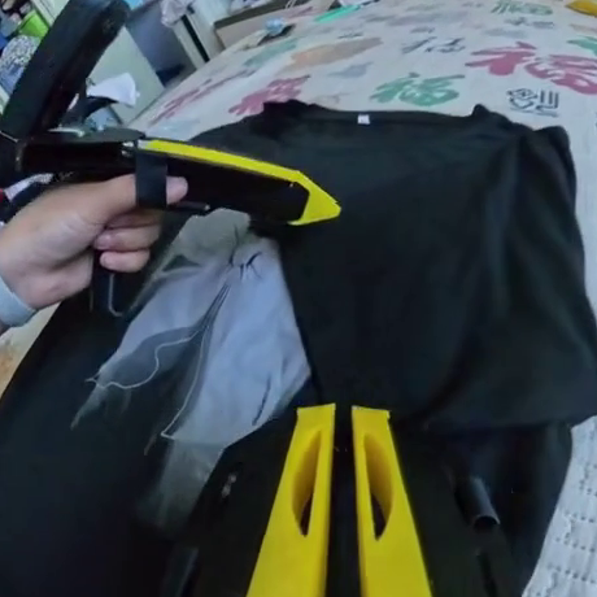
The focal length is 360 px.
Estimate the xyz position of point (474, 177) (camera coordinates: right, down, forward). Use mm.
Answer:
(113, -89, 231)

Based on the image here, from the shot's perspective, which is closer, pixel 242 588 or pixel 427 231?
pixel 242 588

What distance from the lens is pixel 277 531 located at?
0.066m

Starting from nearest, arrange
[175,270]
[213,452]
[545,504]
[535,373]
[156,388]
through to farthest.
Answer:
[545,504] → [535,373] → [213,452] → [156,388] → [175,270]

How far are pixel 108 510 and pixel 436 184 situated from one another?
29.3 cm

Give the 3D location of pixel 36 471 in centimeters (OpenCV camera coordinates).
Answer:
(-21.4, 11.5, 22.8)

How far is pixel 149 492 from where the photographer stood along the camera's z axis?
17.5cm

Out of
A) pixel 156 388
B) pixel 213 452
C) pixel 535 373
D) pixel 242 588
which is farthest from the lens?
pixel 156 388

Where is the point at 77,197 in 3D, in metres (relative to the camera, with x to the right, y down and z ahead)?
(-0.117, -0.061, 0.181)

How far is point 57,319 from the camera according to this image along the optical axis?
0.334m

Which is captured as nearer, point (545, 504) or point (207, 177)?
point (545, 504)

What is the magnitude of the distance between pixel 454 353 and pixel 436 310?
0.026 m

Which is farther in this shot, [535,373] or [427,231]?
[427,231]

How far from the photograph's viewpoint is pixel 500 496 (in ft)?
0.372

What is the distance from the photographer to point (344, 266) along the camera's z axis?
216mm

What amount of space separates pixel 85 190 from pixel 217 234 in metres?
0.117

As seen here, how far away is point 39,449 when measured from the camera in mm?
241

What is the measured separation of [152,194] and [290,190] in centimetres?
7.4

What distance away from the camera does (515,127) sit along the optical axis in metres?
0.254

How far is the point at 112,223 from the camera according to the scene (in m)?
0.200

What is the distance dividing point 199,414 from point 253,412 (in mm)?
34

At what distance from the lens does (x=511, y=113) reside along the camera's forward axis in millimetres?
284

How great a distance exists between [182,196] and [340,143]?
0.168 meters
